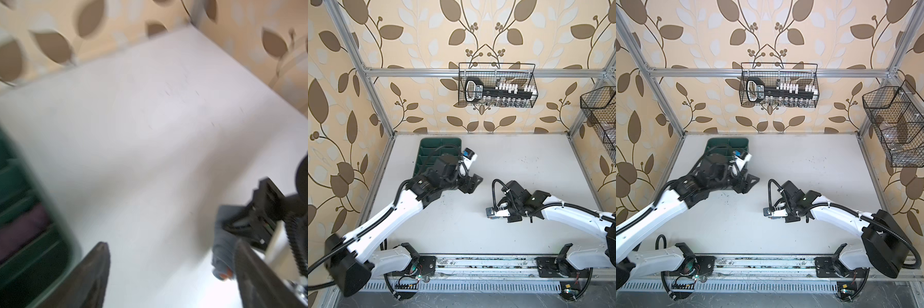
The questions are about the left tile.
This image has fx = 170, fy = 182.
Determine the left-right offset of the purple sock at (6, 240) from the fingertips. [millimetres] 230 millimetres left
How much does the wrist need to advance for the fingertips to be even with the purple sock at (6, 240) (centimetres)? 10.5 centimetres
